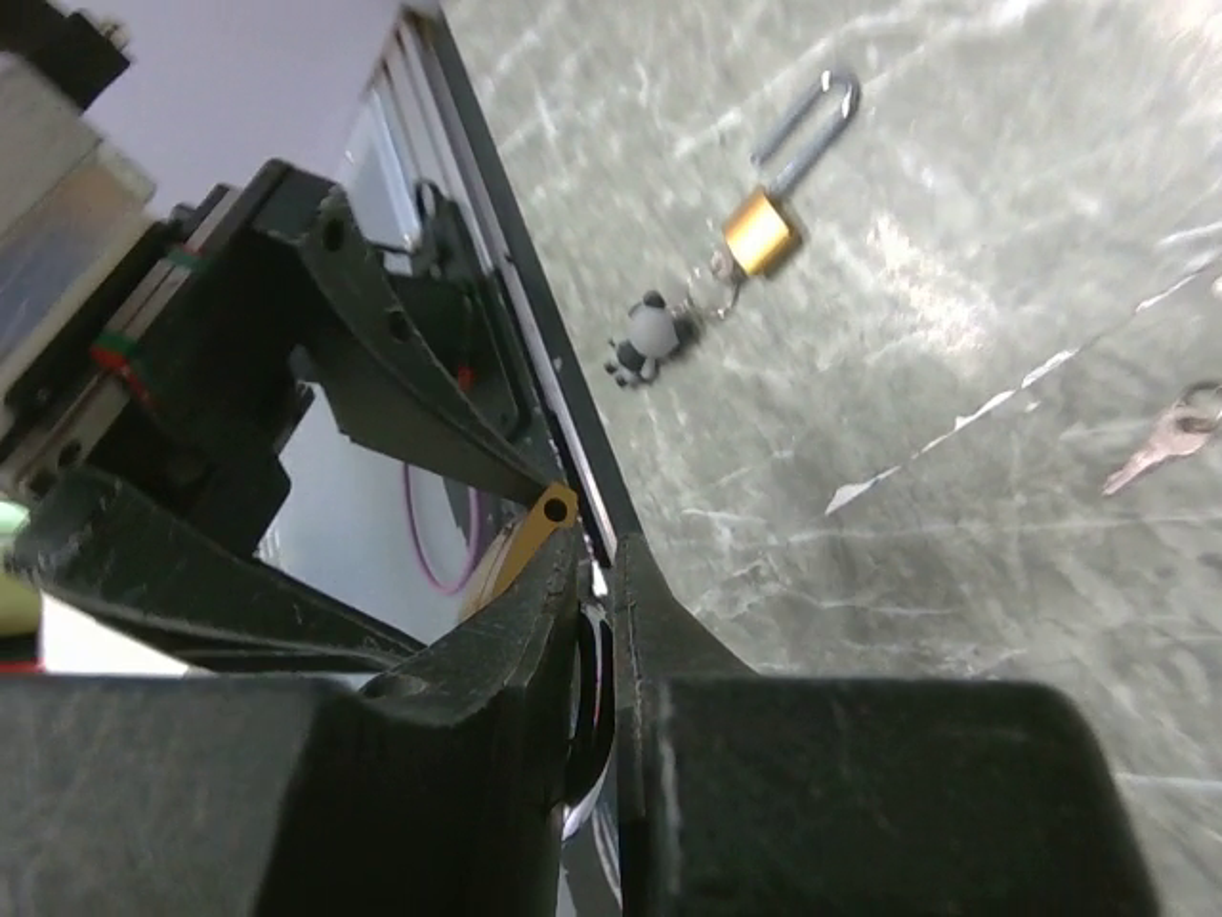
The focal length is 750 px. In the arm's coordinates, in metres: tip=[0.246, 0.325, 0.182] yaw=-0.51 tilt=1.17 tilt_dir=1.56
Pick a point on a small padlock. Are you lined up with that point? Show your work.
Small padlock: pixel (757, 234)
Where the gripper would land, going straight down: (985, 526)
Offset right in the picture ≈ -0.087 m
Offset up in the picture ≈ 0.124 m
Picture right, in the arm's axes = (cos(yaw), sin(yaw)) = (cos(-0.51), sin(-0.51)) = (0.873, -0.488)
Picture up, in the arm's axes = (-sin(yaw), cos(yaw)) = (0.488, 0.873)
Move = offset right × picture right + offset up × picture up = -0.087 × (0.873, -0.488) + 0.124 × (0.488, 0.873) = (-0.015, 0.151) m
New position = tip + move = (0.246, 0.325) + (-0.015, 0.151) = (0.231, 0.476) m
Length of the move = √((-0.015)² + 0.151²) = 0.152 m
Lined up (within 0.02 m)? 0.152 ≥ 0.02, so no
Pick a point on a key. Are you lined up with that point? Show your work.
Key: pixel (1180, 430)
Where the gripper would land, going straight down: (985, 526)
Offset right in the picture ≈ 0.059 m
Offset up in the picture ≈ 0.030 m
Picture right, in the arm's axes = (cos(yaw), sin(yaw)) = (cos(-0.51), sin(-0.51)) = (0.873, -0.488)
Picture up, in the arm's axes = (-sin(yaw), cos(yaw)) = (0.488, 0.873)
Move = offset right × picture right + offset up × picture up = 0.059 × (0.873, -0.488) + 0.030 × (0.488, 0.873) = (0.066, -0.003) m
New position = tip + move = (0.246, 0.325) + (0.066, -0.003) = (0.312, 0.322) m
Length of the move = √(0.066² + (-0.003)²) = 0.066 m
Lined up (within 0.02 m)? 0.066 ≥ 0.02, so no
